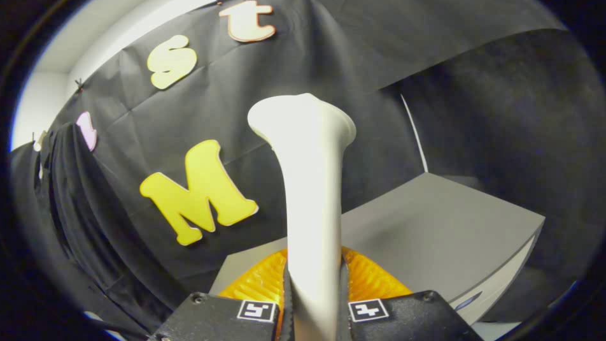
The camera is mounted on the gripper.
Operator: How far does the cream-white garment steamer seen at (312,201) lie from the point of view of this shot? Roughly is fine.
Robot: Around 12 cm.
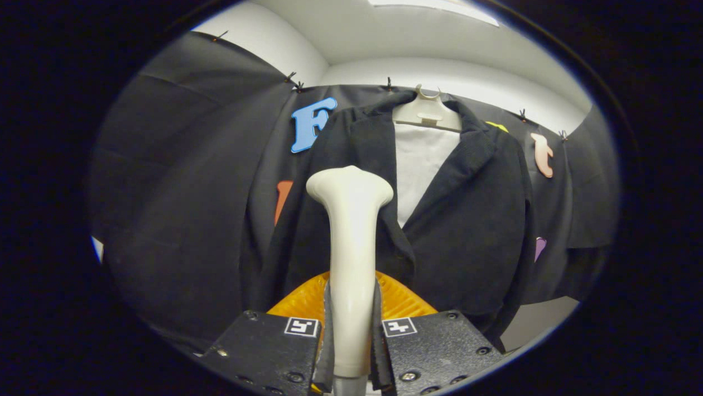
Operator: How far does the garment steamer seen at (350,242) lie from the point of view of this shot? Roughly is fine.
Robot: Around 12 cm.
